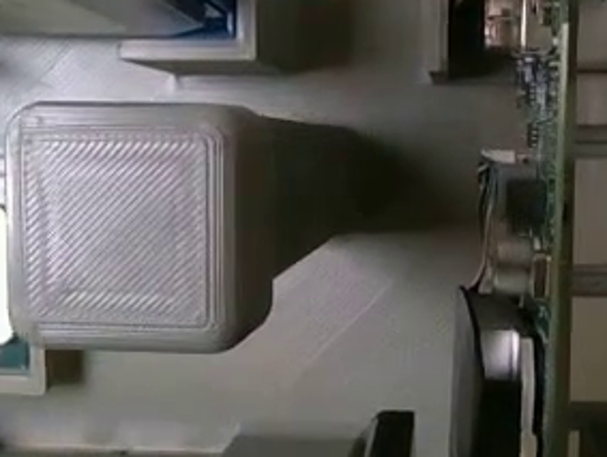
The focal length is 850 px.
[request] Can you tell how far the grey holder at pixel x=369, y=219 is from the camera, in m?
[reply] Estimated at 0.236 meters.
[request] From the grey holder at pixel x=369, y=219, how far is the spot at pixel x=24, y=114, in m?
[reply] Roughly 0.145 meters in a straight line.
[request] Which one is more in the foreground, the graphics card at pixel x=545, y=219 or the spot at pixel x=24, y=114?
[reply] Should be the spot at pixel x=24, y=114.
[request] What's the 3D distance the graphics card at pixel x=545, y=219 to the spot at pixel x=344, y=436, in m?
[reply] That's roughly 0.112 meters.
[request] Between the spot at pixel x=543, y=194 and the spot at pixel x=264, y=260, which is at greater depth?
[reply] The spot at pixel x=543, y=194 is farther.
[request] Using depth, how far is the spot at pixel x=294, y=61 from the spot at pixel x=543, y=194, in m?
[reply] approx 0.097 meters
